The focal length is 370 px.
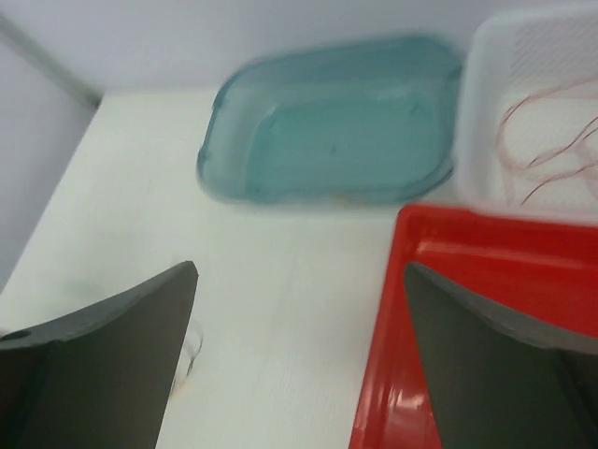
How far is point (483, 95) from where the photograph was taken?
43.4 centimetres

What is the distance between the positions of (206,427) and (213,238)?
269 mm

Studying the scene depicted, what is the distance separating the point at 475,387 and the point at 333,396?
38.1 cm

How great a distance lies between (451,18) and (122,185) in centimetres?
62.5

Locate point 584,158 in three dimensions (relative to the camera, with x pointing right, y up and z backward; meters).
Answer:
(0.341, 0.085, -0.433)

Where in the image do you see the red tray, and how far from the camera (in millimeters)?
(486, 281), 419 millimeters

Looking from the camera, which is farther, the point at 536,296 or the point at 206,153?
the point at 206,153

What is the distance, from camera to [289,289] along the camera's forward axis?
50.7cm

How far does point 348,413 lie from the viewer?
1.378 feet

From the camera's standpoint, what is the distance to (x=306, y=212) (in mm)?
545

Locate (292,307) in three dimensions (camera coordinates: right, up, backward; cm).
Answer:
(-1.0, -10.5, -49.5)

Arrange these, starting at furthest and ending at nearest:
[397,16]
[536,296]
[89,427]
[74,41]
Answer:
[74,41]
[397,16]
[536,296]
[89,427]

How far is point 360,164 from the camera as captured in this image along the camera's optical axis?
54.7cm

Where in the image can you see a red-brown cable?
[563, 149]

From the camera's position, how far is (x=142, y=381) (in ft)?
0.33

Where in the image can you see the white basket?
(495,75)

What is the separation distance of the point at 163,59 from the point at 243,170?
302 millimetres

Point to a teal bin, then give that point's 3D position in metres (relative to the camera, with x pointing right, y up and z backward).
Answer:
[336, 131], at (0.059, 0.157, -0.586)

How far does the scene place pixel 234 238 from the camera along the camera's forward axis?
0.57 metres

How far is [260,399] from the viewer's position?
460 mm

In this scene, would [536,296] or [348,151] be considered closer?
[536,296]
